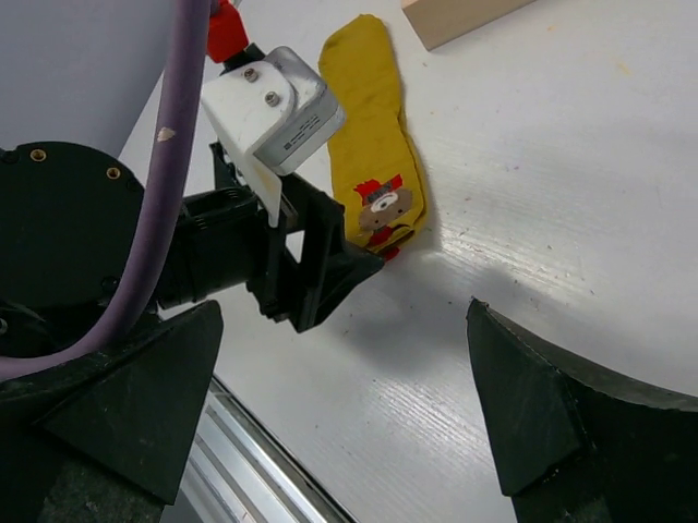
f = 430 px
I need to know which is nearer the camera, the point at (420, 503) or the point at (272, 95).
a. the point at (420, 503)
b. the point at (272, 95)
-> b
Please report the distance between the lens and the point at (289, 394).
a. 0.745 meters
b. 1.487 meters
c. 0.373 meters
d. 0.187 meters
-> c
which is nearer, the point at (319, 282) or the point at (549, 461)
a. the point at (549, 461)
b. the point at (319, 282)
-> a
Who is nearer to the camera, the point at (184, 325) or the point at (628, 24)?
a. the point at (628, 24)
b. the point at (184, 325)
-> b
